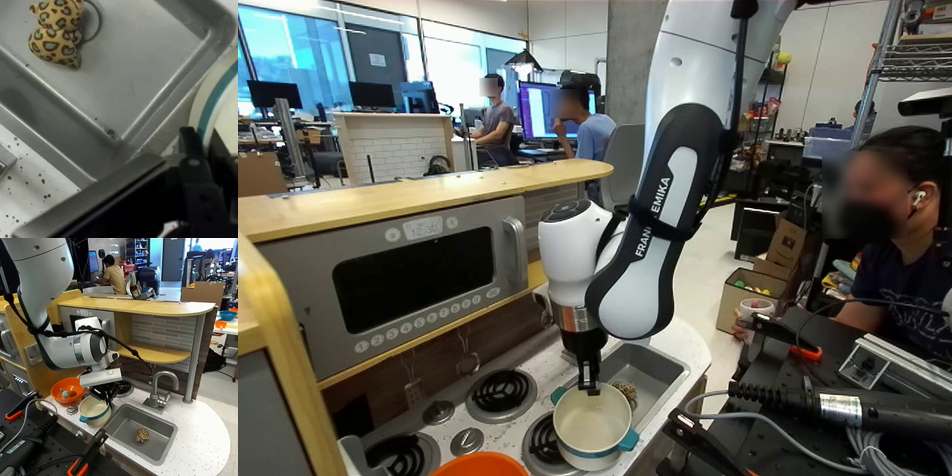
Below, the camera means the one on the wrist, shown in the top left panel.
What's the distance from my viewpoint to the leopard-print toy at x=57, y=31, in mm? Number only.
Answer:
292
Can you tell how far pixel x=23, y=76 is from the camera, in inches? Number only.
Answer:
13.4
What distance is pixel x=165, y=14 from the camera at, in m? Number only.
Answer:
0.307
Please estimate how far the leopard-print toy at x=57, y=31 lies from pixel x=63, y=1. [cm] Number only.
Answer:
2.7
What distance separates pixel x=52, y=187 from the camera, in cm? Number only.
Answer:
28.2
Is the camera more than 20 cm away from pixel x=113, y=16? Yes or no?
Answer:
yes
